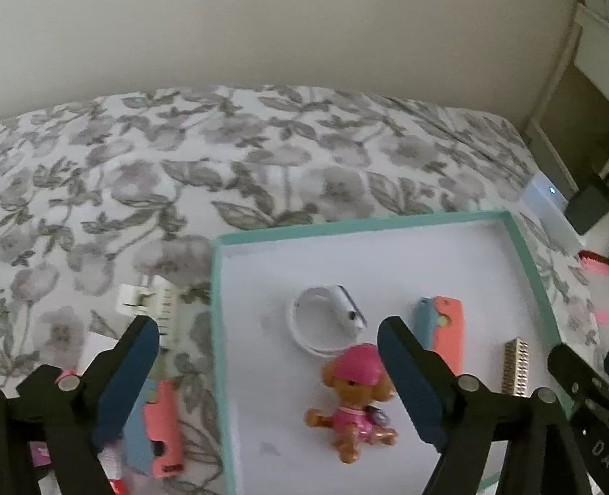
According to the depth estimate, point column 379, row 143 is 0.353m from the camera.
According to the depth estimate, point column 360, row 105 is 0.392m from the camera.
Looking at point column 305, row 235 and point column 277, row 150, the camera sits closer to point column 305, row 235.
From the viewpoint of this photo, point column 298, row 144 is 0.339m away.
